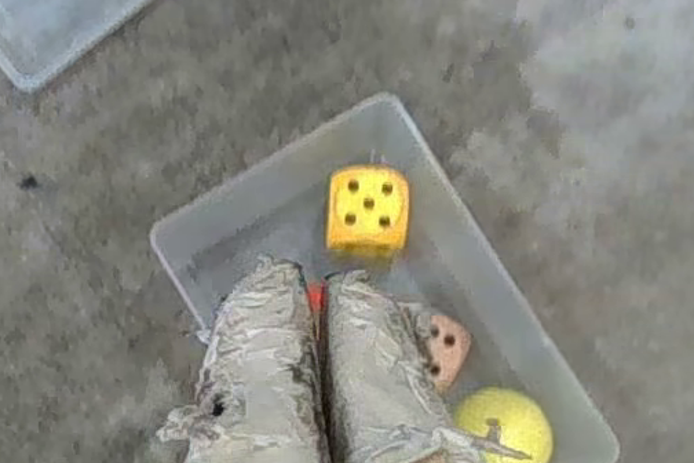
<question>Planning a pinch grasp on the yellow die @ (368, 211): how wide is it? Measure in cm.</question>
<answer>5.3 cm</answer>
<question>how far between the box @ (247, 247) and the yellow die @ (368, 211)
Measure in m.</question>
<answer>0.097 m</answer>
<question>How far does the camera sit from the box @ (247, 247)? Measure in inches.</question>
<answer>24.8 in</answer>
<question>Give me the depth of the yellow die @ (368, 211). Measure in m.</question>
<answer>0.574 m</answer>
